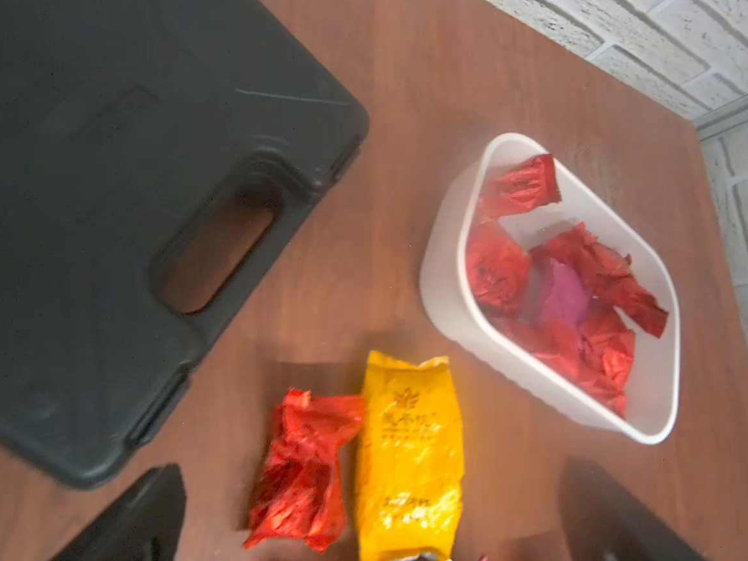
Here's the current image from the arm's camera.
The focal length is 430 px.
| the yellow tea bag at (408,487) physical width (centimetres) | 6.5 |
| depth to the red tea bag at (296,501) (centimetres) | 23.1 |
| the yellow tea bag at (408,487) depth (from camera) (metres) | 0.250 |
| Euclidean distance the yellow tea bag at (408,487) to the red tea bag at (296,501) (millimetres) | 64 |
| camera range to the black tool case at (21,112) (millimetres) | 182 |
